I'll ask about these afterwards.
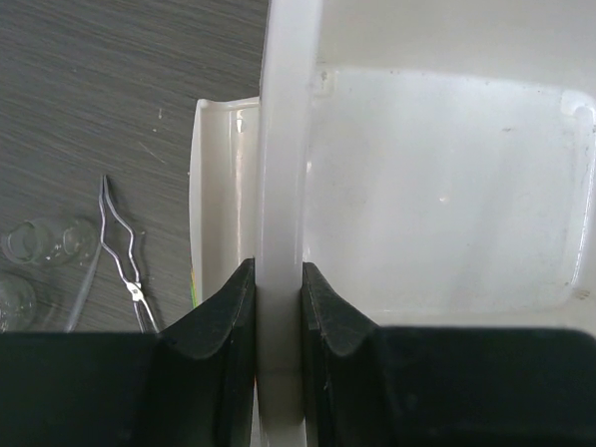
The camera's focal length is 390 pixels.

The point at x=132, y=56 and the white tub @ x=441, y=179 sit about 317 mm from each other.
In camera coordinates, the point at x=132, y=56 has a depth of 385 mm.
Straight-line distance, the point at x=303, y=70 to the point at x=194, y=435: 101 mm.
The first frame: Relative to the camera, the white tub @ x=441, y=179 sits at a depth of 297 mm.
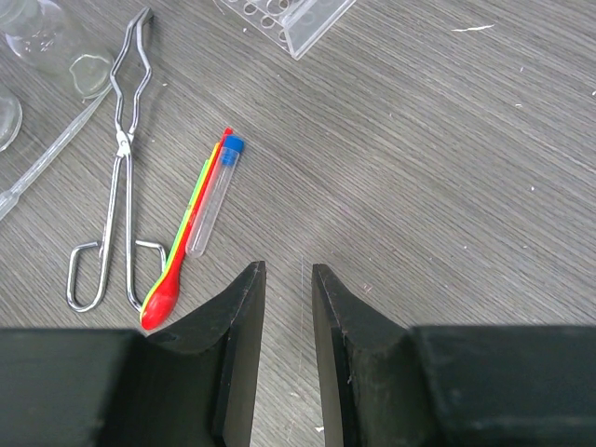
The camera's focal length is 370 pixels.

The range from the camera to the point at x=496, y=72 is 232 mm.
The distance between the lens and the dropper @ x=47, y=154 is 277 mm.
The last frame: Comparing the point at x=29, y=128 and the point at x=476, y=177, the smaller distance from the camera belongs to the point at x=476, y=177.
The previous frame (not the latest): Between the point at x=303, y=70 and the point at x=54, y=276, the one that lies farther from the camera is the point at x=54, y=276.
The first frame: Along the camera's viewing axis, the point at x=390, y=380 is 33 mm out.
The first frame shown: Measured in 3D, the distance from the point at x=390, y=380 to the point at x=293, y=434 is 98 mm.
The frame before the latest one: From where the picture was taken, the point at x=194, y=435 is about 52 mm away.
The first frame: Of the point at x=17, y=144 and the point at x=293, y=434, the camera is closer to the point at x=293, y=434.
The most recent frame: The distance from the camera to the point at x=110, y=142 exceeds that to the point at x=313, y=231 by 40 mm.
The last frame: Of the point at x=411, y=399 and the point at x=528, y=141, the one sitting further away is the point at x=528, y=141.
